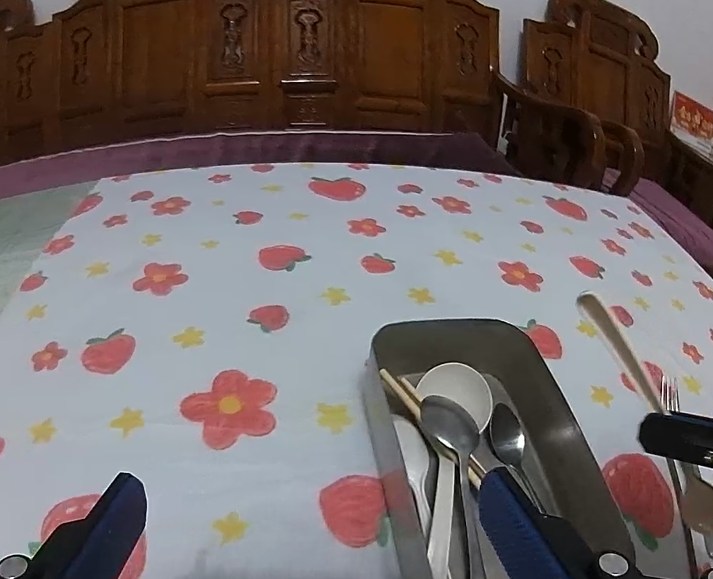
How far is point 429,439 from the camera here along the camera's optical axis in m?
0.258

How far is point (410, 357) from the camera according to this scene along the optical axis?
1.015 ft

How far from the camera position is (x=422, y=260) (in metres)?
0.471

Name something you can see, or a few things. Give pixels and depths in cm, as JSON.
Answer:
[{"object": "steel tray", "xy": [556, 401], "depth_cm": 26.2}]

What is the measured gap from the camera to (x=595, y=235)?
0.600 m

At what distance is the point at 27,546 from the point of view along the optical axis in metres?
0.176

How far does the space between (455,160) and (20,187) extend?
1171 mm

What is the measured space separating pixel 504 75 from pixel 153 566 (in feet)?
5.151

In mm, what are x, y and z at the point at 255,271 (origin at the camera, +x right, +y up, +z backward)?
(-99, 19, -425)

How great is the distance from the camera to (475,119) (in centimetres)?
129.5

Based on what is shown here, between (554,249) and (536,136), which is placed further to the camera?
(536,136)

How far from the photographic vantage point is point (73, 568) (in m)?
0.057

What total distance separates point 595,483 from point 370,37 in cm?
129.6

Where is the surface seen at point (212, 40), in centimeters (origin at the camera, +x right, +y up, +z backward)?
(-39.8, 76.1, -109.6)

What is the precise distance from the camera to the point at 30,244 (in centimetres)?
45.6

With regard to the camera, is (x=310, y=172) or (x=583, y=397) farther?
(x=310, y=172)

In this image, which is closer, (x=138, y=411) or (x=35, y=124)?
(x=138, y=411)

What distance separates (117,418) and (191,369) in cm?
7.1
